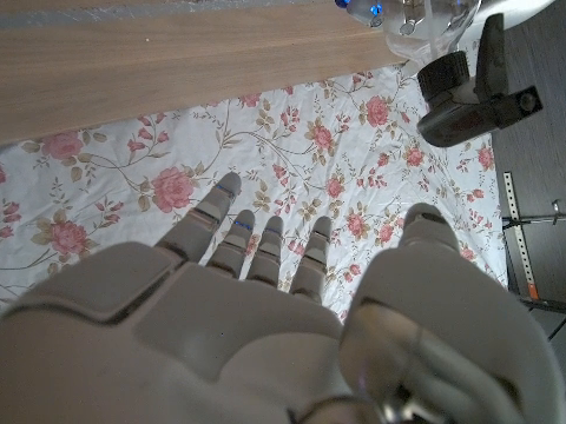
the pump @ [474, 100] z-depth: 16.6 cm
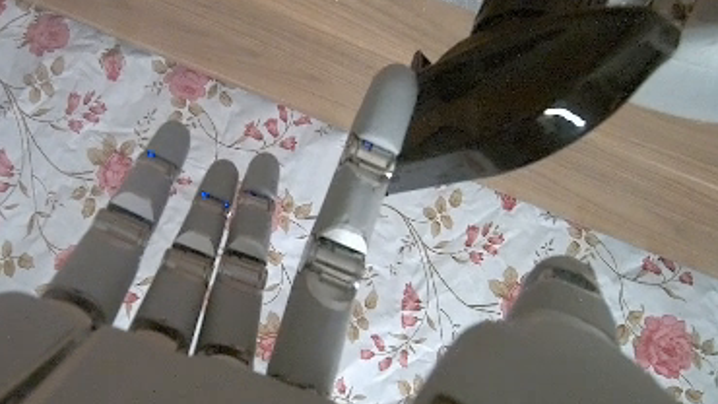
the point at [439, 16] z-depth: 41.0 cm
